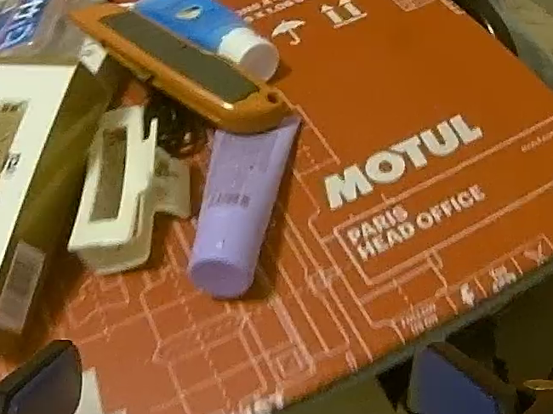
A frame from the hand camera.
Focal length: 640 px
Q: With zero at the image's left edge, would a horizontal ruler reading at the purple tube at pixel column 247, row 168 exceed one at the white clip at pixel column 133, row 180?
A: yes
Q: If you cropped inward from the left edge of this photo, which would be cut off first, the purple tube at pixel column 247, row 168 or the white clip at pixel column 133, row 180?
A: the white clip
